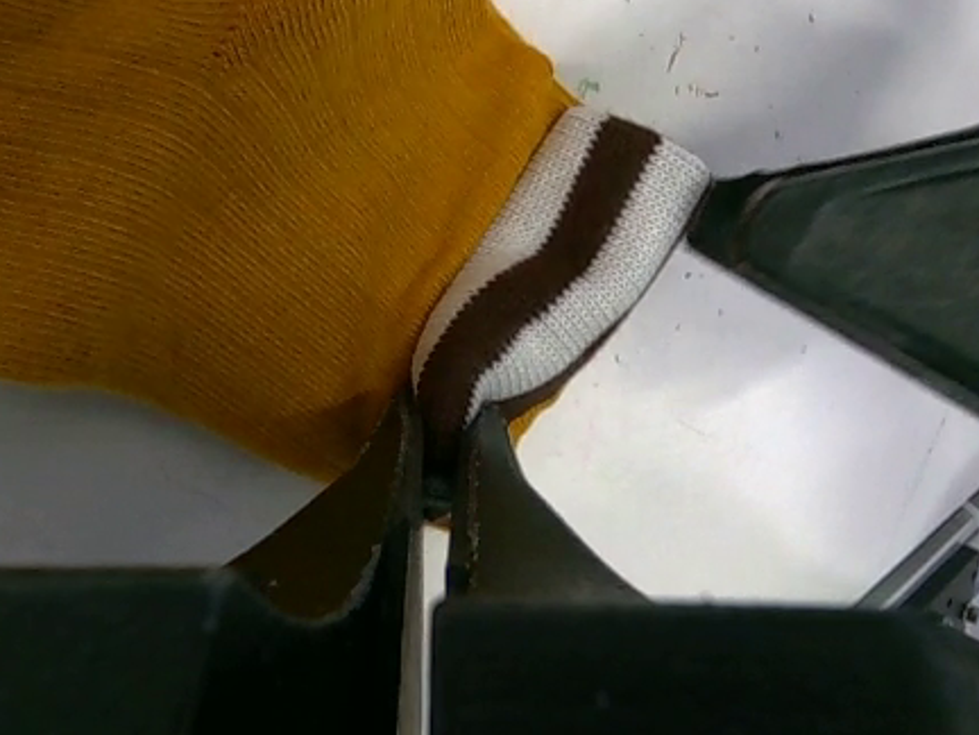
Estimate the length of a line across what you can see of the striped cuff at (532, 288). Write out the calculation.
Real size ≈ 2.6 cm
Opposite edges: (476, 252), (604, 335)
Apparent size = √((604 - 476)² + (335 - 252)²) = 153 px
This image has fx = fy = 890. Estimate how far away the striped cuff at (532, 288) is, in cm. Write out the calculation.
Distance from the camera = focal length · real size / apparent size = 890 · 2.6 / 153 = 15.1 cm
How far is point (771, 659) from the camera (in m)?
0.032
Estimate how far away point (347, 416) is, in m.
0.141
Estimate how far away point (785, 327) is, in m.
0.269
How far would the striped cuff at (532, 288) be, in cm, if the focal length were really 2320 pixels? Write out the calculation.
Distance from the camera = focal length · real size / apparent size = 2320 · 2.6 / 153 = 39.4 cm
